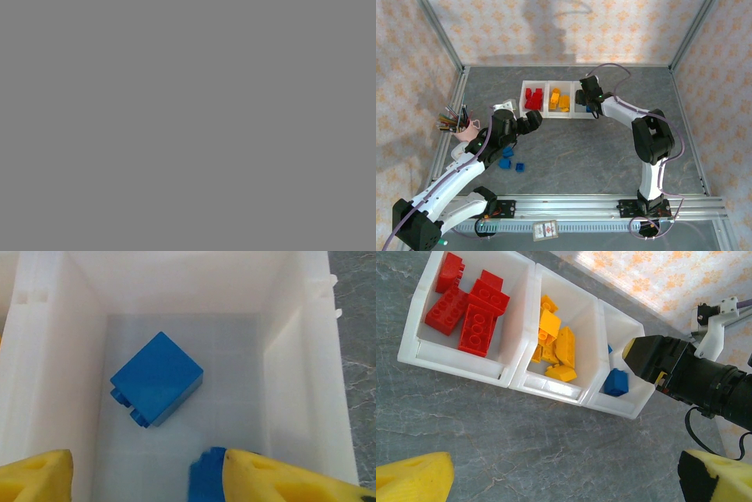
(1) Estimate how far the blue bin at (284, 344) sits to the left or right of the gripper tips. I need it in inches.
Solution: Right: 2.5 inches
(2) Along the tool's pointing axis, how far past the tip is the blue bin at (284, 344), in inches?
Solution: Approximately 2.3 inches
